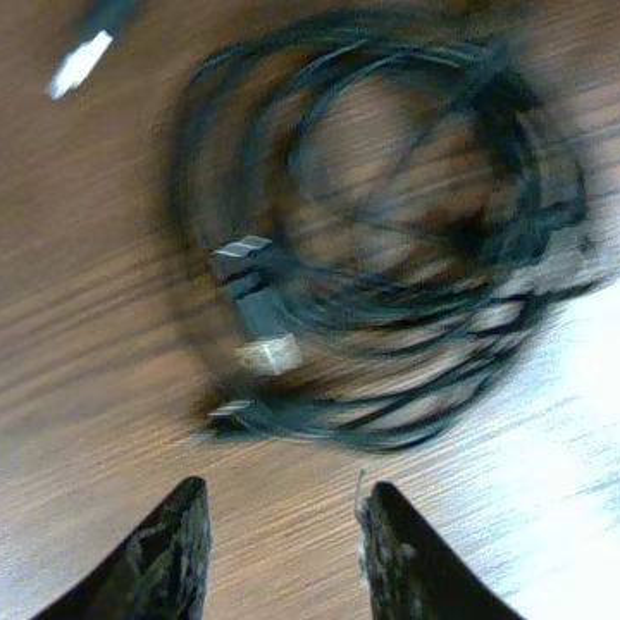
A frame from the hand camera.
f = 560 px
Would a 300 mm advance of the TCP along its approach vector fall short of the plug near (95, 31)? nope
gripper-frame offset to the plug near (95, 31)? The gripper should go 0.057 m to the left, 0.074 m up and 0.103 m forward.
